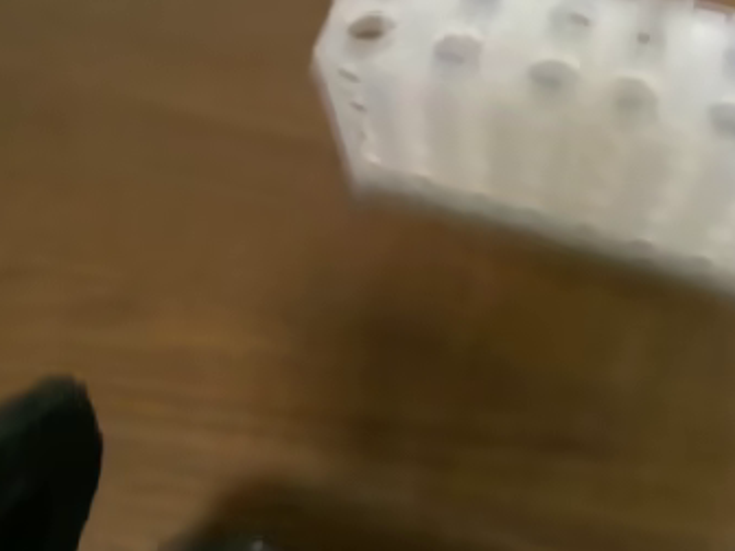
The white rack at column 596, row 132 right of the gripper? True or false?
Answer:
True.
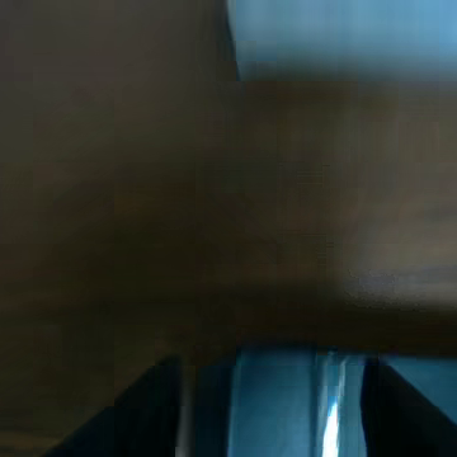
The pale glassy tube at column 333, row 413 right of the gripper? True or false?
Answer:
True.
